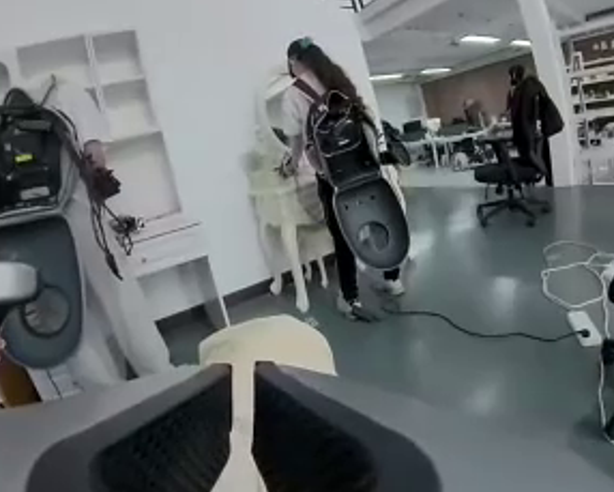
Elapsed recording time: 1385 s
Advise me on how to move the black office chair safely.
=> Hold it by the backrest and roll it slowly on its wheels, keeping clear of cables on the floor.
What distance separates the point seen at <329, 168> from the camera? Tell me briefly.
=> That's 1.54 meters.
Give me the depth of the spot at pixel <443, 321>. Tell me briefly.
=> It's about 1.61 meters away.
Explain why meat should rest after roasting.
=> Resting lets the juices settle back through the meat, so less runs out when it is carved.
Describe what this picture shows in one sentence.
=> In a white-walled room with a grey-green floor, a long-haired person wearing a bulky dark backpack device stands at a cream-coloured dressing table, with another person on the left and an office area behind.
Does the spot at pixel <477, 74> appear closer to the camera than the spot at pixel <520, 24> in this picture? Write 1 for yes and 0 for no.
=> 0
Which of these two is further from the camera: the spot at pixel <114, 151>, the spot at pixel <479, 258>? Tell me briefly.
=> The spot at pixel <479, 258>, it's more distant.
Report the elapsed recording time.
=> 1385 seconds
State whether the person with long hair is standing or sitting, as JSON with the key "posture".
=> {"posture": "standing"}
